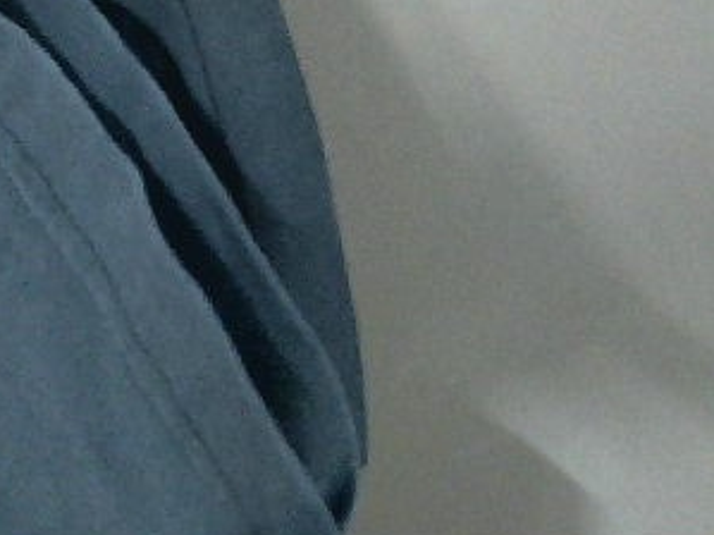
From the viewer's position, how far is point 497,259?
0.685ft

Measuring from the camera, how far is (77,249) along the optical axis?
18.4cm

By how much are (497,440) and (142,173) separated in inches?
3.32

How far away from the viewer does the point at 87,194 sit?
0.599ft

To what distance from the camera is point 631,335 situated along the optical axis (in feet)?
0.685

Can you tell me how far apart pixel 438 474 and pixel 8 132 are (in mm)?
102

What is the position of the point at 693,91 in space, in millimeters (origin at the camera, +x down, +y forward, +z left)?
(-31, 202, -58)

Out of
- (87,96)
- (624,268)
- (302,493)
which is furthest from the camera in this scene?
(624,268)

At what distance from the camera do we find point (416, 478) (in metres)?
0.216

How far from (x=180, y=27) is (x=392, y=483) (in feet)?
0.313

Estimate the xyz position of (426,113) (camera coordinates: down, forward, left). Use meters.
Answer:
(-0.028, 0.206, -0.013)

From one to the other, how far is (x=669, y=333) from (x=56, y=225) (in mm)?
111

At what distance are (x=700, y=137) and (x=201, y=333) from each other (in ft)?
0.313

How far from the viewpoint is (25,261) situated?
18.8 centimetres

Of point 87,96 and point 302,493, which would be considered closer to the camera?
point 302,493

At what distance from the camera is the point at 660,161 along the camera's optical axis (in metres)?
0.204

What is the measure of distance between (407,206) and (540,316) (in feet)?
0.103

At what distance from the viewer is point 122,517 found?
18.2cm

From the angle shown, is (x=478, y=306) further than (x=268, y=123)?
Yes

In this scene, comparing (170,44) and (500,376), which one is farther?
(500,376)

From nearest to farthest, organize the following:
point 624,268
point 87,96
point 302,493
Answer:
point 302,493 → point 87,96 → point 624,268

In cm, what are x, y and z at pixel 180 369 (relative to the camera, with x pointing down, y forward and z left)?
(1.6, 17.5, 2.8)

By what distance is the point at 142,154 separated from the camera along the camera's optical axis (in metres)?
0.182
